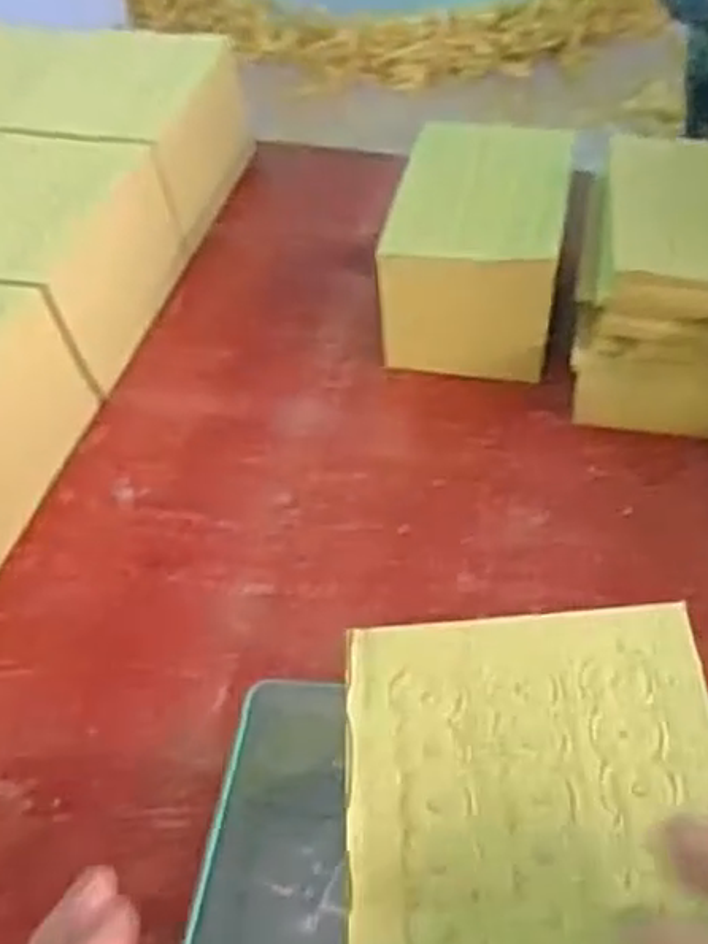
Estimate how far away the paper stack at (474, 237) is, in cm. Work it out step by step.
Edges: (474, 123), (474, 378)
Actual size ≈ 18.3 cm
Size in the image = 378 − 123 = 255 px
Focal length ≈ 1000 px
Depth = focal length × actual size ÷ size in the image = 1000 × 18.3 ÷ 255 = 71.8 cm
